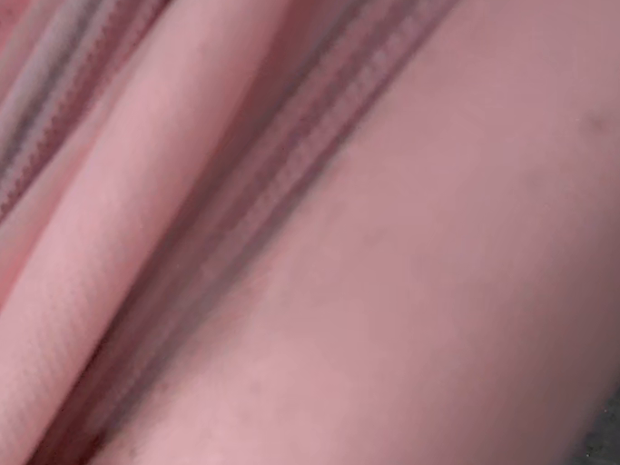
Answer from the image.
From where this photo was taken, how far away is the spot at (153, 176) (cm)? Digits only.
6.3

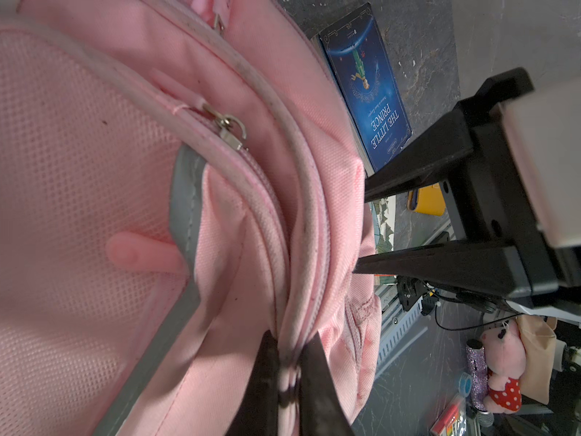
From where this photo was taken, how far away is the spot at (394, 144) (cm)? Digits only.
40.2

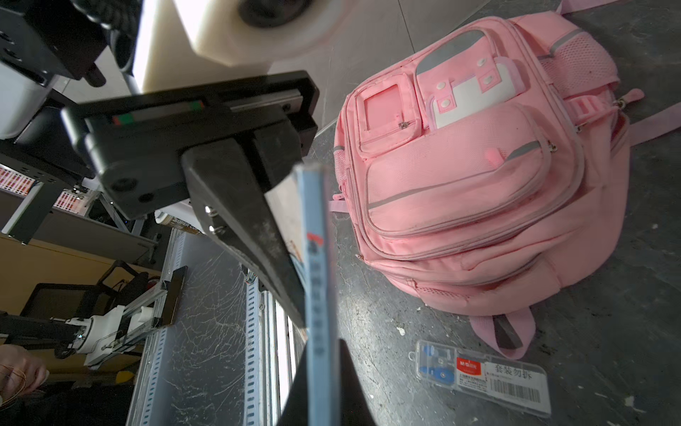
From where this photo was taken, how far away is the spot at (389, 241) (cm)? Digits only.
34.3

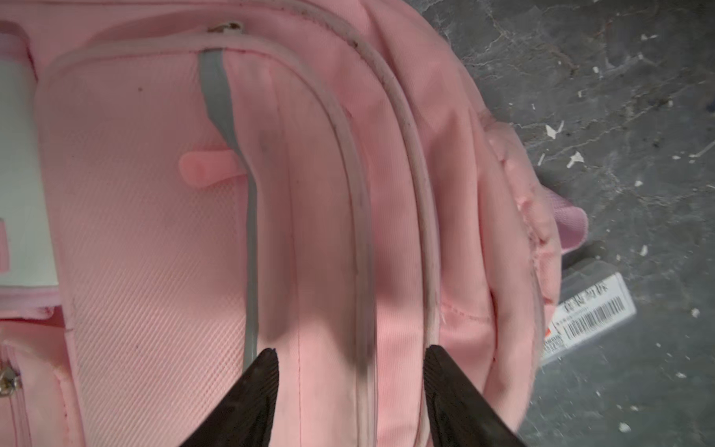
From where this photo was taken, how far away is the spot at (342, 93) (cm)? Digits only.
10.6

